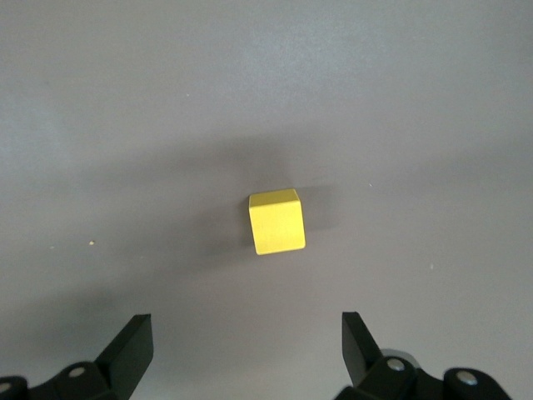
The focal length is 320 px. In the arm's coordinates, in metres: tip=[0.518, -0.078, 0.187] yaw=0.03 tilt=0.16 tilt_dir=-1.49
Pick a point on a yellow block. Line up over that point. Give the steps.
Yellow block: at (276, 217)
Going straight down, the gripper lands at: (254, 222)
Error right in the image ≈ 0.021 m
Error up in the image ≈ 0.005 m
Image right, in the arm's axes = (cos(yaw), sin(yaw)) = (cos(0.03), sin(0.03)) = (1.000, 0.030)
Image up, in the arm's axes = (-sin(yaw), cos(yaw)) = (-0.030, 1.000)
Move = error right × image right + error up × image up = 0.021 × (1.000, 0.030) + 0.005 × (-0.030, 1.000) = (0.021, 0.006) m
Target = tip + move = (0.518, -0.078) + (0.021, 0.006) = (0.539, -0.072) m
Distance to move = √(0.021² + 0.006²) = 0.022 m
Already lined up (within 0.02 m)? 0.022 ≥ 0.02, so no
